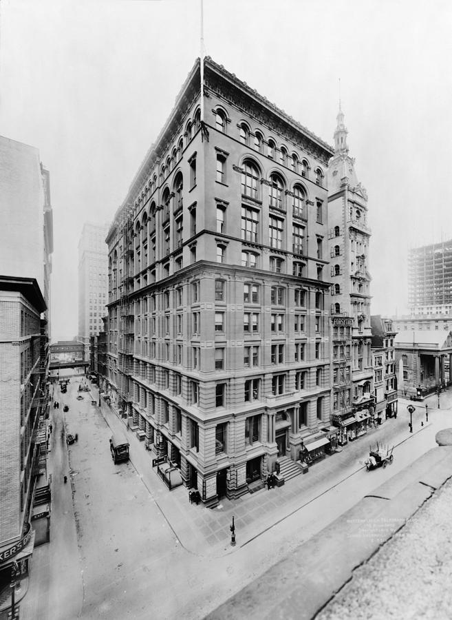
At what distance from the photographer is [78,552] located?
1548 cm

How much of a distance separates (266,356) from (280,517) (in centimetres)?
1162

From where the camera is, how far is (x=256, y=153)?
25000 millimetres

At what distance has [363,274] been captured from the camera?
3606cm

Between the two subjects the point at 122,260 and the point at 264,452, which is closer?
the point at 264,452

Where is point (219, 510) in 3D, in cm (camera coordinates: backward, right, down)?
(-1889, -45, 1453)

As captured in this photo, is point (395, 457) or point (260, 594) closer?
point (260, 594)

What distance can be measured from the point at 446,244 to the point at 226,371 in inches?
773

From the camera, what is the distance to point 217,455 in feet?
67.7

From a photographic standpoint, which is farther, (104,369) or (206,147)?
(104,369)

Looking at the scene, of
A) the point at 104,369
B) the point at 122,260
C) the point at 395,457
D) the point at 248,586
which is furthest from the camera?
the point at 104,369

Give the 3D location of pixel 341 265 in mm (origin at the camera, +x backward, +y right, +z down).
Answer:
(-34781, 15467, -5938)

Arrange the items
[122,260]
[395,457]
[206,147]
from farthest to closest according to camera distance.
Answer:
[122,260]
[395,457]
[206,147]

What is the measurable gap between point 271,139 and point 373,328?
3160cm

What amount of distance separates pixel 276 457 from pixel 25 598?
17.6 meters

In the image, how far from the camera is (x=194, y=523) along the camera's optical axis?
1756 cm

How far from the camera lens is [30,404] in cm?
1967

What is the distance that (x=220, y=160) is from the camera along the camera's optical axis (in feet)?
75.5

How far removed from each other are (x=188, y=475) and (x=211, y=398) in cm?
721

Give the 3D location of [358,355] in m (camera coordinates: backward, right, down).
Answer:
(-34.84, 17.71, 6.13)

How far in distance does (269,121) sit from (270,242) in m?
12.2

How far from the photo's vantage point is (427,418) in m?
35.6

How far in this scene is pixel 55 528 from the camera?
17.5 meters
